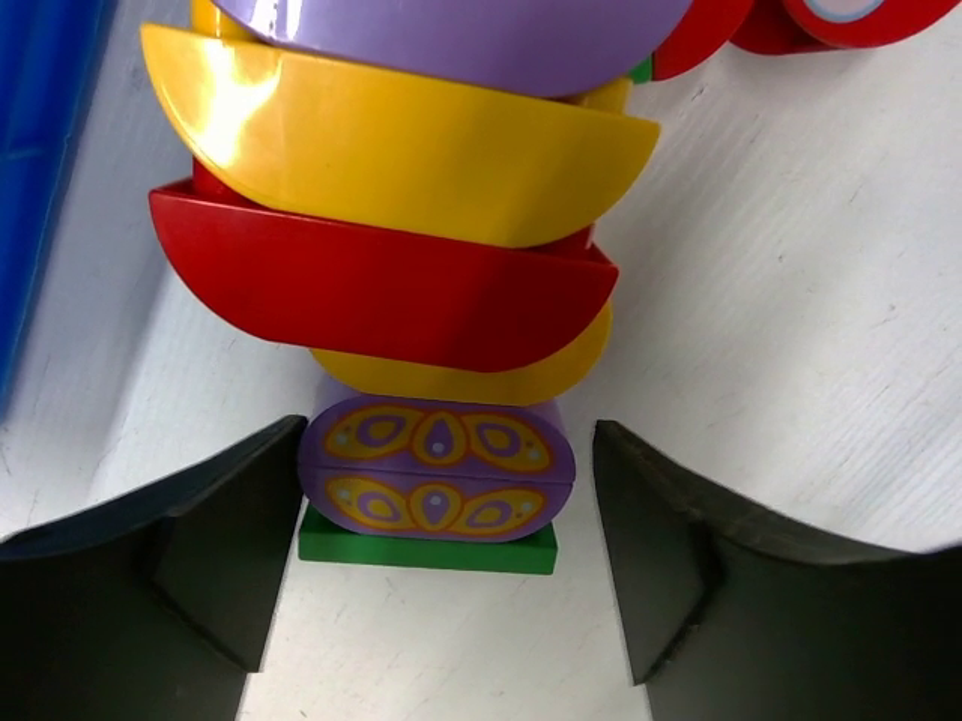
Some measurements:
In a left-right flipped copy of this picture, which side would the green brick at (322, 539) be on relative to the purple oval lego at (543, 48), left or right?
right
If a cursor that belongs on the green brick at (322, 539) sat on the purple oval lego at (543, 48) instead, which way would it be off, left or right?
right
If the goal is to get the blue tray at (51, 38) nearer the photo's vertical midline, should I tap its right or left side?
left
